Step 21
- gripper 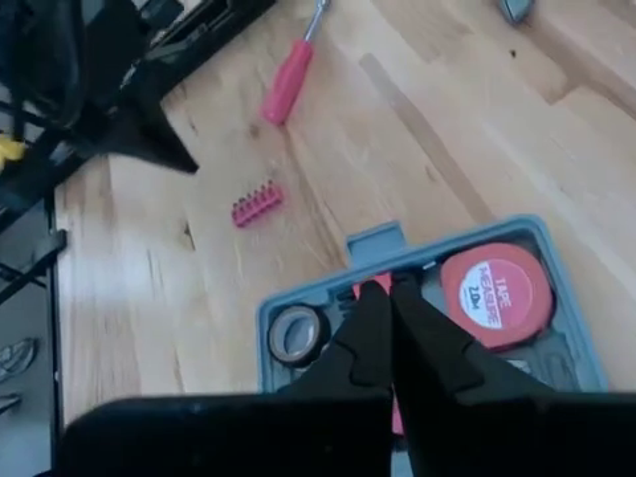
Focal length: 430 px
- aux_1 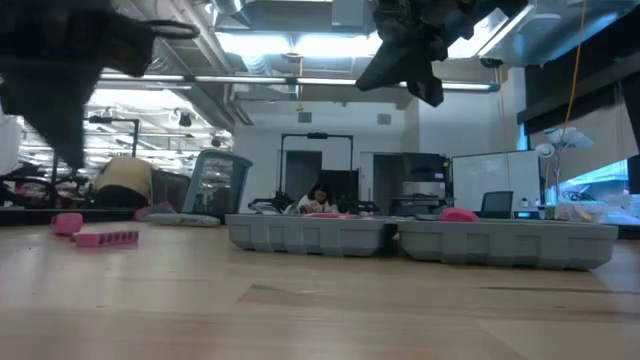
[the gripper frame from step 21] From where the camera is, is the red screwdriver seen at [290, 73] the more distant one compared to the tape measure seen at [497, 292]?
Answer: yes
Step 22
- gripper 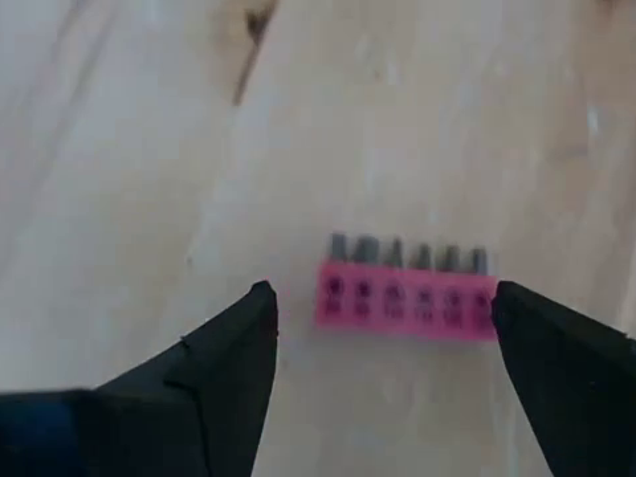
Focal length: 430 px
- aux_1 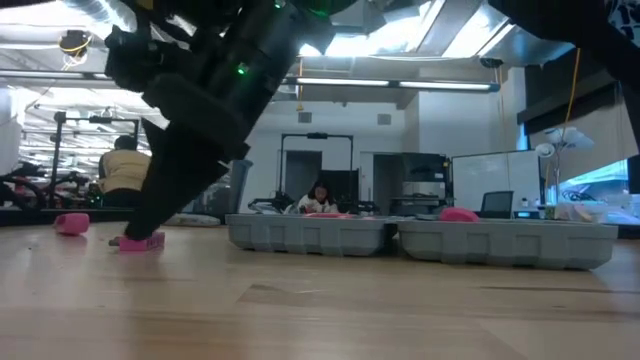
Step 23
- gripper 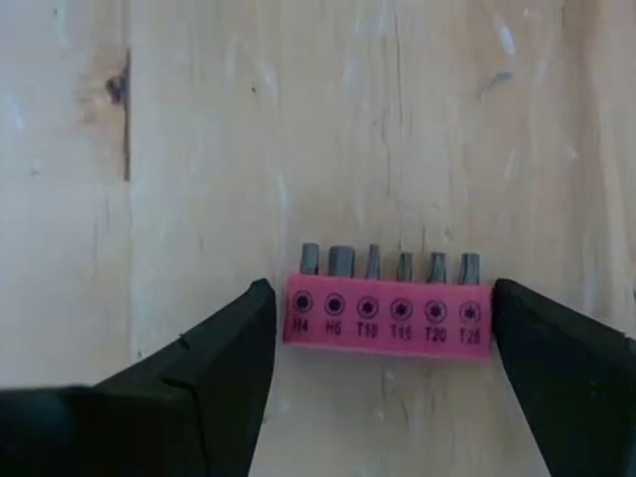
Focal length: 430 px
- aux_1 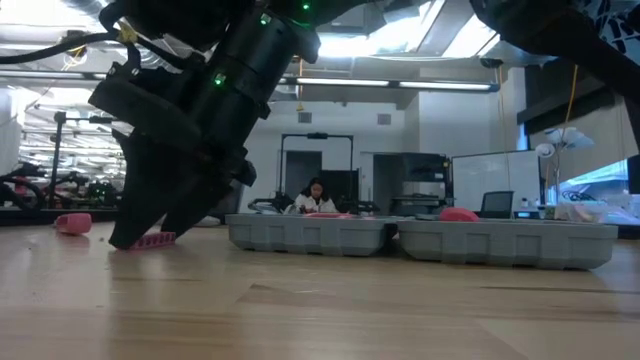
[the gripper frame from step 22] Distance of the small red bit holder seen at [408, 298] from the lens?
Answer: ~0.120 m
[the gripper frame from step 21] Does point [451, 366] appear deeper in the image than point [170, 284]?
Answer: no
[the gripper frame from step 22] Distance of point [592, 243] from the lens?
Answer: ~0.126 m
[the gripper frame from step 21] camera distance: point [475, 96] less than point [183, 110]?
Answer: yes
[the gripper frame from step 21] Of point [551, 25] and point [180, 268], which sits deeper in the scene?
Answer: point [180, 268]
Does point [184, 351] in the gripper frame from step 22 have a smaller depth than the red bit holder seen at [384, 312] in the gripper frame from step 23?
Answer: yes
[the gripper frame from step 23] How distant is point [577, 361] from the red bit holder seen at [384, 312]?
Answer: ~0.043 m
